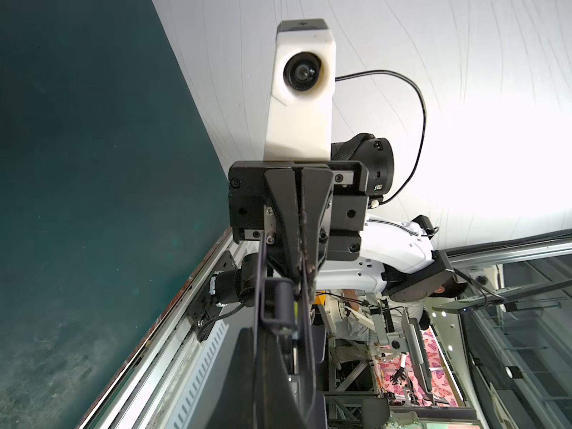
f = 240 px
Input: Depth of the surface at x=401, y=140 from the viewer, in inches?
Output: 25.0 in
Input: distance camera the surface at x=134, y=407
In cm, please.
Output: 29.5 cm
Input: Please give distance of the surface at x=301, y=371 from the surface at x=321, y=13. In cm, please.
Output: 67.5 cm
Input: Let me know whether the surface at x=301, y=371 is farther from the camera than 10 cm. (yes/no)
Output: no
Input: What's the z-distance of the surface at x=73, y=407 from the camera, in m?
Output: 0.234 m
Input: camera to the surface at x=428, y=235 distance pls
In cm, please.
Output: 39.8 cm
